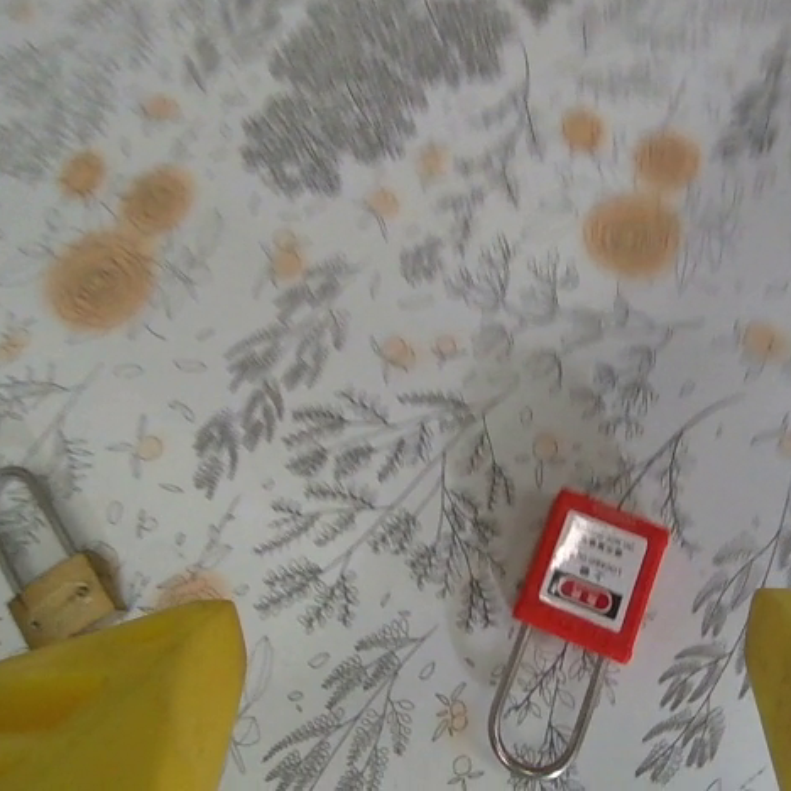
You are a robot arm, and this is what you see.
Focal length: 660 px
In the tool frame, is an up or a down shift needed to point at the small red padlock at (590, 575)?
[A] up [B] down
B
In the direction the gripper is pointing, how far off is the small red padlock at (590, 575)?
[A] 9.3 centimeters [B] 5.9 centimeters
A
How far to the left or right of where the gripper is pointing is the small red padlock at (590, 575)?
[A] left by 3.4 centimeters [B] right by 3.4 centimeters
B
